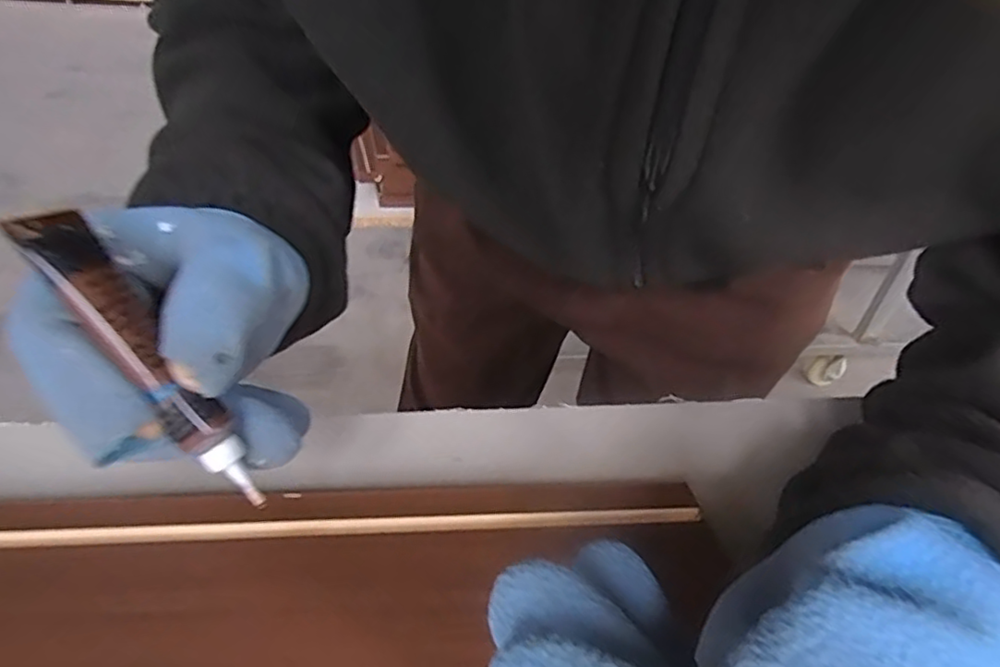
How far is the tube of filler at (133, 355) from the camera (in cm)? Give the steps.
Endpoints: (34, 213), (266, 502)
Physical span ≈ 10.7 cm
Span in the image = sqrt((266 - 34)^2 + (502 - 213)^2) = 371 px
Focal length ≈ 630 px
Depth = focal length * physical span / span in the image = 630 * 10.7 / 371 = 18.2 cm
